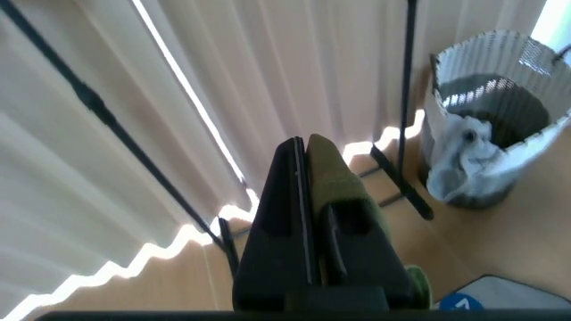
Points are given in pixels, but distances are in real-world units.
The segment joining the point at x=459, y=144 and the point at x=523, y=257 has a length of 52.2 centimeters.
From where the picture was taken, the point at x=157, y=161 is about 97.5 centimeters away.
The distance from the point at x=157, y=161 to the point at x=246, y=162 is 31.2 centimeters.
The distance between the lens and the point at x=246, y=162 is 110.4 centimeters.
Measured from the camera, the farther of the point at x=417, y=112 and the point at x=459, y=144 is the point at x=417, y=112.
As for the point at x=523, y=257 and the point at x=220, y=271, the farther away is the point at x=220, y=271.
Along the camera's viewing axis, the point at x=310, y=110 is 102.4 centimeters out.
